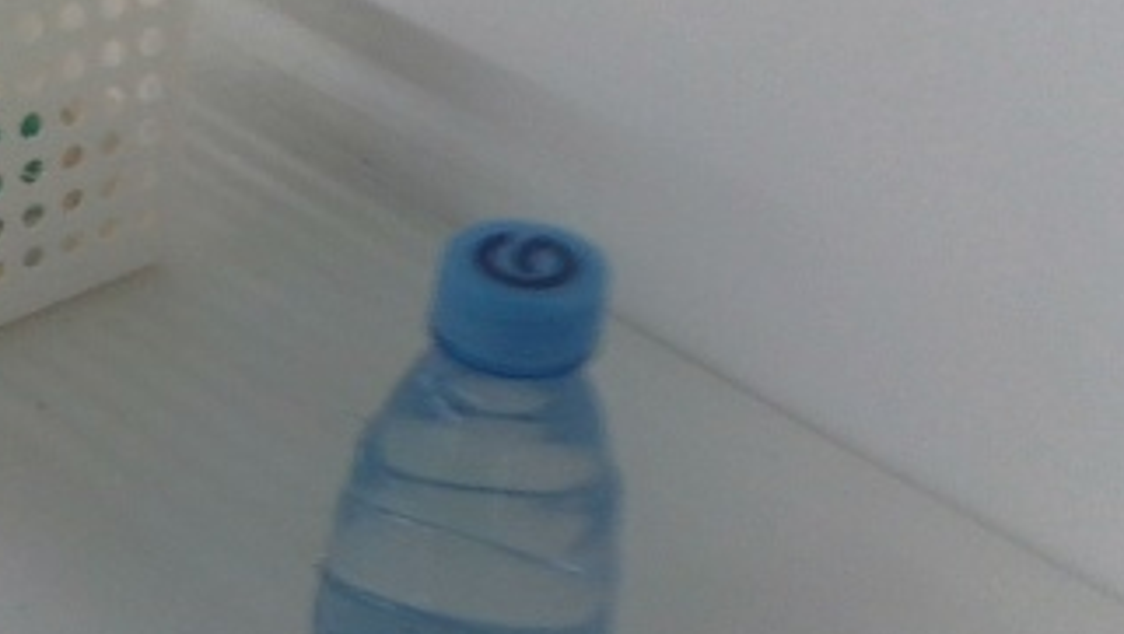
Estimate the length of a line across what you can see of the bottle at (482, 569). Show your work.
True span ≈ 6.1 cm
Opposite edges: (335, 530), (610, 603)
Apparent span = √((610 − 335)² + (603 − 530)²) = 285 px
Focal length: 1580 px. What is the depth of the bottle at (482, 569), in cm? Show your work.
Distance = focal length × true span / apparent span = 1580 × 6.1 / 285 = 33.8 cm
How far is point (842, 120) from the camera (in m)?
0.48
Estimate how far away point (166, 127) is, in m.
0.55
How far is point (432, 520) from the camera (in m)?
0.30
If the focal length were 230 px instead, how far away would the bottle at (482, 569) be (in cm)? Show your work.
Distance = focal length × true span / apparent span = 230 × 6.1 / 285 = 4.9 cm
